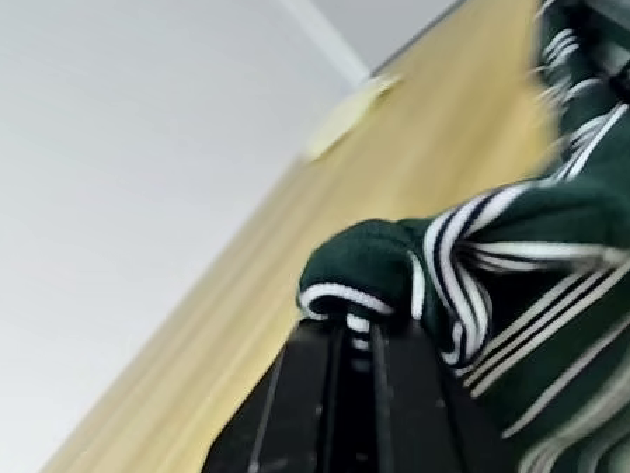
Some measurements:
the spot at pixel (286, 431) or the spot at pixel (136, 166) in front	spot at pixel (286, 431)
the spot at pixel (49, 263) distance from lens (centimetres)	66.9
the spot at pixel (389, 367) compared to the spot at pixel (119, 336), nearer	spot at pixel (389, 367)
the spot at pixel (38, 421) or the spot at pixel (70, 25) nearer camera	spot at pixel (38, 421)
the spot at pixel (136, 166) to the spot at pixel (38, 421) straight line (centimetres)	41.5
